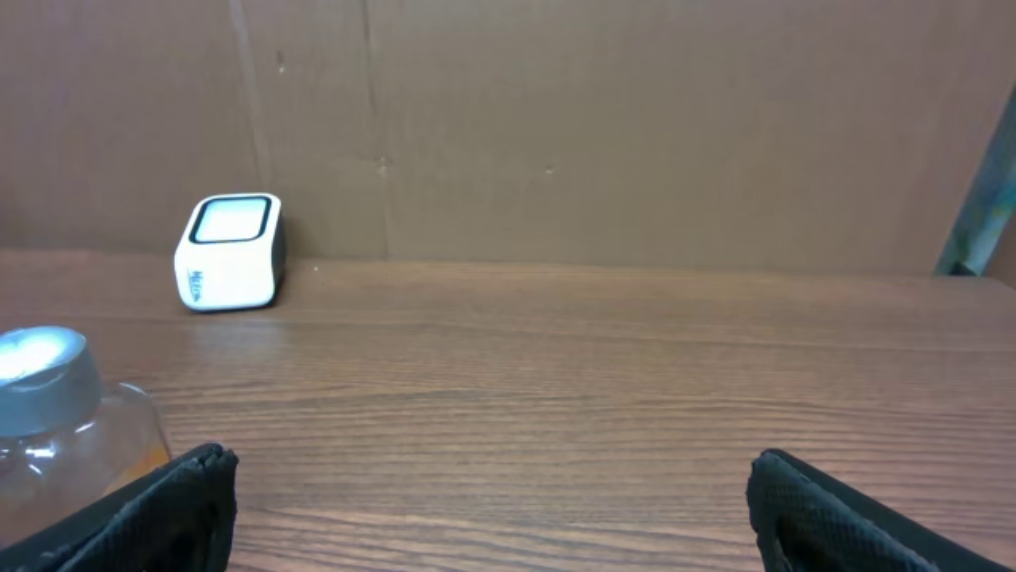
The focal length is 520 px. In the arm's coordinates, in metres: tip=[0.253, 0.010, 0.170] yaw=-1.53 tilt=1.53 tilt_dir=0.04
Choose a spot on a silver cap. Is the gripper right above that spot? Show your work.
Silver cap: pixel (51, 382)
Going straight down, the gripper lands: below the picture
Gap right in the picture ≈ -0.147 m
Gap up in the picture ≈ 0.064 m
Picture right, in the arm's axes = (cos(yaw), sin(yaw)) = (cos(-1.53), sin(-1.53)) = (0.041, -0.999)
Picture up, in the arm's axes = (-sin(yaw), cos(yaw)) = (0.999, 0.041)
Move = gap right · picture right + gap up · picture up = -0.147 · (0.041, -0.999) + 0.064 · (0.999, 0.041) = (0.058, 0.149) m
Target = tip + move = (0.253, 0.010) + (0.058, 0.149) = (0.311, 0.159) m
Length of the move = √(0.058² + 0.149²) = 0.160 m
Lined up (within 0.02 m)? 0.160 ≥ 0.02, so no
